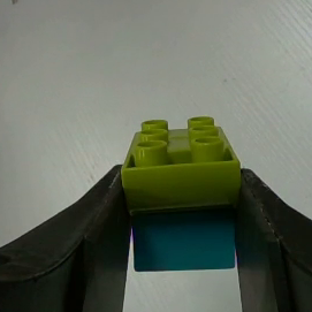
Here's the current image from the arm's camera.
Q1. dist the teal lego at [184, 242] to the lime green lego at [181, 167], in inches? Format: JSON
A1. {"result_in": 1.0}

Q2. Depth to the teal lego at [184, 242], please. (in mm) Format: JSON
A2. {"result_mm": 130}

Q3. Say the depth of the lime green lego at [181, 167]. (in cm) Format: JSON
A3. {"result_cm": 11.9}

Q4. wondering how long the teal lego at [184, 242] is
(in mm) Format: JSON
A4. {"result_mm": 29}

